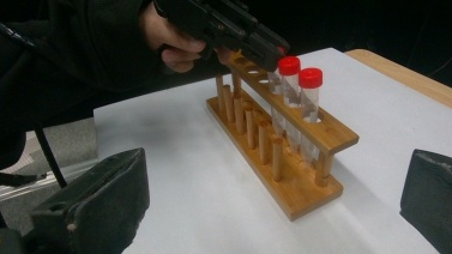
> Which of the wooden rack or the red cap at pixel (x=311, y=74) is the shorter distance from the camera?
The red cap
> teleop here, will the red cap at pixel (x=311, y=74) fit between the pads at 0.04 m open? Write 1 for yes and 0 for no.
1
